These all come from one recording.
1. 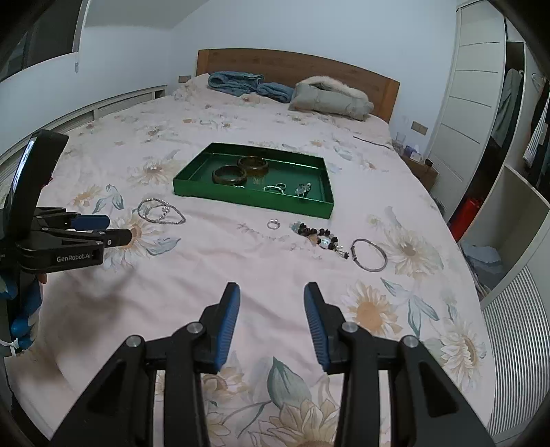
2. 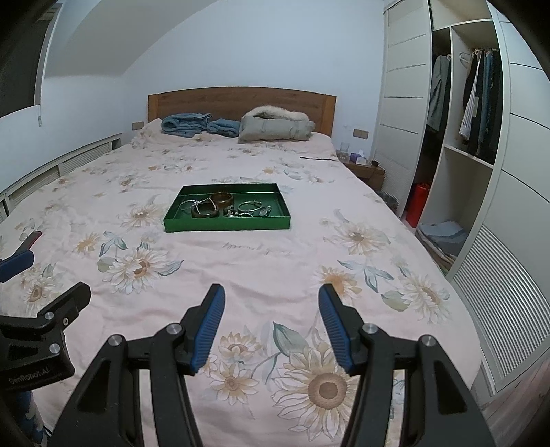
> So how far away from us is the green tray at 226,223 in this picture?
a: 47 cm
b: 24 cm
a
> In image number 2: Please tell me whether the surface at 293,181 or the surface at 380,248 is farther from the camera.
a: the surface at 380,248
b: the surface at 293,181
b
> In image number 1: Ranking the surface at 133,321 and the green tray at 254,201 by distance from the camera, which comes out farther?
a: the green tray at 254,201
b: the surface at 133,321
a
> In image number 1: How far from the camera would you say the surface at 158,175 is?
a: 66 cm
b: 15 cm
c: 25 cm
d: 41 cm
d
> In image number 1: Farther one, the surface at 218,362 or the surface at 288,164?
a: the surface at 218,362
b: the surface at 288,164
b
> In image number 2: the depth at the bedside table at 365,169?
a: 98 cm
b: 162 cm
b
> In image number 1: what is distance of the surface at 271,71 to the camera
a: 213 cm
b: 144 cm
b
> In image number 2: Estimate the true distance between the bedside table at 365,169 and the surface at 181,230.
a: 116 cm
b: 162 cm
b
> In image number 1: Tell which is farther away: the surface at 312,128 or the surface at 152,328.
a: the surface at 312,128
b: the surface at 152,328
a
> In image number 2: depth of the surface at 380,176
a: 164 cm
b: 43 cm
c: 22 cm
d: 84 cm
a
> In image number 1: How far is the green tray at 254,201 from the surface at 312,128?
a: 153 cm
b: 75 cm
b
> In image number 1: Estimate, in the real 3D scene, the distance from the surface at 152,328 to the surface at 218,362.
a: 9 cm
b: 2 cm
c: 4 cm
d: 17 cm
d
